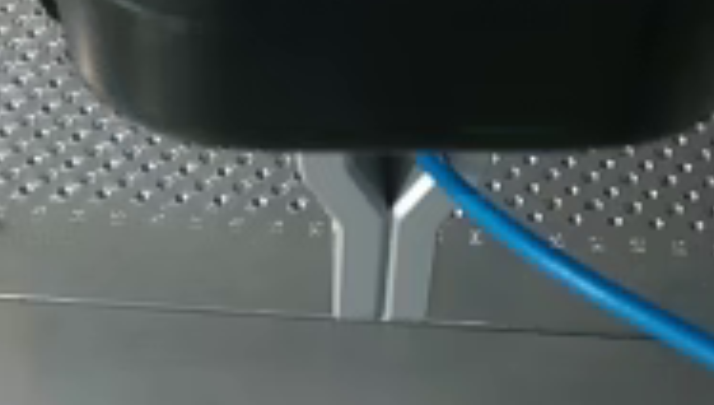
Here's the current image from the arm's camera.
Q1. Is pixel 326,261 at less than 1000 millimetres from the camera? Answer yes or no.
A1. yes

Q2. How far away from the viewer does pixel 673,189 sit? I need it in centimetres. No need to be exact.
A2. 61 centimetres

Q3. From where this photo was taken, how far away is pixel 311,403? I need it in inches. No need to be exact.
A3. 20 inches

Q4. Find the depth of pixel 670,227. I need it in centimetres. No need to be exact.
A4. 59 centimetres

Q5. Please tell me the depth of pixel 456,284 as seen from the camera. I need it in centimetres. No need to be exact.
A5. 56 centimetres

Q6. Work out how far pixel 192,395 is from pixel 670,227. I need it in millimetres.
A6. 255 millimetres

